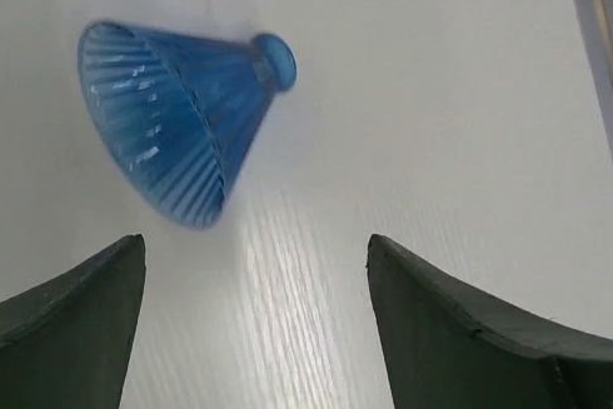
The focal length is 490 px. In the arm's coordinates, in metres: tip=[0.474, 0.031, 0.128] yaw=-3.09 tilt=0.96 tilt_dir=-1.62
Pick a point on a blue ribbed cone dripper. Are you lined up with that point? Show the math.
Blue ribbed cone dripper: pixel (175, 116)
Spot straight below the gripper: (226, 237)
Error right in the image: about -0.026 m
Error up in the image: about 0.059 m
Image right, in the arm's axes = (cos(yaw), sin(yaw)) = (cos(-3.09), sin(-3.09)) = (-0.999, -0.052)
Image up, in the arm's axes = (-sin(yaw), cos(yaw)) = (0.052, -0.999)
Move = error right * image right + error up * image up = -0.026 * (-0.999, -0.052) + 0.059 * (0.052, -0.999) = (0.029, -0.058) m
Goal = tip + move = (0.474, 0.031) + (0.029, -0.058) = (0.503, -0.027) m
Length of the move = sqrt(0.029^2 + (-0.058)^2) = 0.065 m
Lined up (within 0.02 m)? 0.065 >= 0.02, so no
